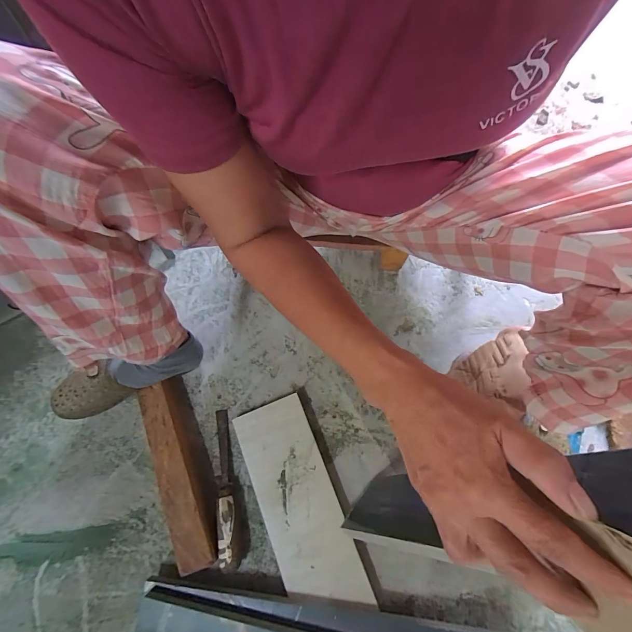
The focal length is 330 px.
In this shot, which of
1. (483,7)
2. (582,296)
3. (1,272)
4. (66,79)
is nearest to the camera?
(483,7)

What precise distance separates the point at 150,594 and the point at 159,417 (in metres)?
0.25

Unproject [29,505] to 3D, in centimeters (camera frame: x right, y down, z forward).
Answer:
(-48.3, 32.0, 55.6)

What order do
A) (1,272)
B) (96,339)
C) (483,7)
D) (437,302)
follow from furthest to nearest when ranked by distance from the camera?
(437,302) → (96,339) → (1,272) → (483,7)

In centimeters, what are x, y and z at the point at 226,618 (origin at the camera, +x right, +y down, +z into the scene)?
(-12.5, 42.4, 46.2)

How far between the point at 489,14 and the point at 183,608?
69.6cm

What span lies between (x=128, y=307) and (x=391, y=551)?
518 millimetres

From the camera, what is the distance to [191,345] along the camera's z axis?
0.53m

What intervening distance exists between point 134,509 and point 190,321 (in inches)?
12.93

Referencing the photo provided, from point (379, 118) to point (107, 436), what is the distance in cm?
64.9

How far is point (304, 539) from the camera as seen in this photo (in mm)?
508

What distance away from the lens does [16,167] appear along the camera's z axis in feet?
0.72

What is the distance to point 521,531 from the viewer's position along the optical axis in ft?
0.56

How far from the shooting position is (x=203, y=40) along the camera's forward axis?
16.8cm

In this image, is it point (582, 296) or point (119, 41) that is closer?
point (119, 41)

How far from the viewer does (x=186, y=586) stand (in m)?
0.49

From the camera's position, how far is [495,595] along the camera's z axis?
0.50 metres

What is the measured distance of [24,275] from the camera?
11.46 inches

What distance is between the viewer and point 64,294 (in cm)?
32.3

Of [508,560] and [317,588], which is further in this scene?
[317,588]

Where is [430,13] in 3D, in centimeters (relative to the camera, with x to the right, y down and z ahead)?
(5.5, -14.5, 15.9)

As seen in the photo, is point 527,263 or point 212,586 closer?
point 527,263

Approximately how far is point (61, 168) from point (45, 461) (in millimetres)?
588
